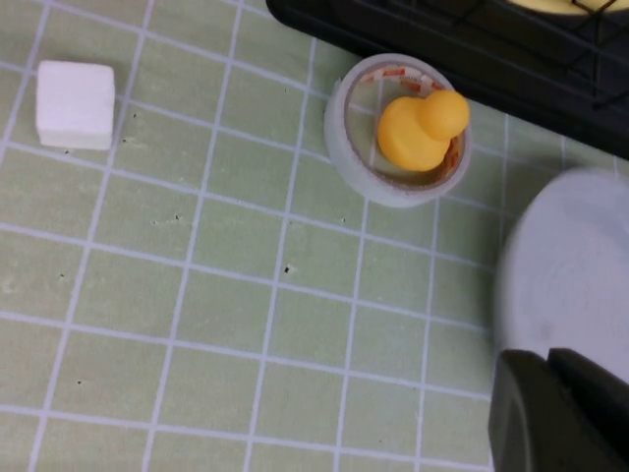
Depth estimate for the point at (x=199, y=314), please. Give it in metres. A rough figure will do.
0.32 m
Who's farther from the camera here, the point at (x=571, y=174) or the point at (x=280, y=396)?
the point at (x=571, y=174)
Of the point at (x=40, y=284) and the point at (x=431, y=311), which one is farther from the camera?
the point at (x=431, y=311)
